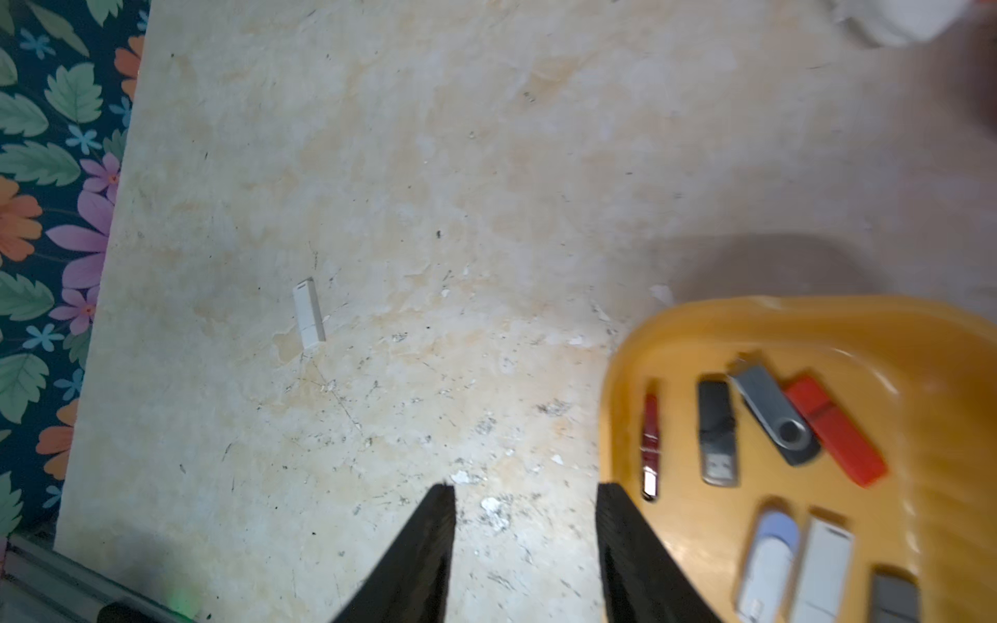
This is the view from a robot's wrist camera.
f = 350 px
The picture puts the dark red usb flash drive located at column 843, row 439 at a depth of 18.2 centimeters.
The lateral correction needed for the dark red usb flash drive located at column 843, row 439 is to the right.
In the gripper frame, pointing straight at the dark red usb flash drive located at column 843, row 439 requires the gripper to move down.
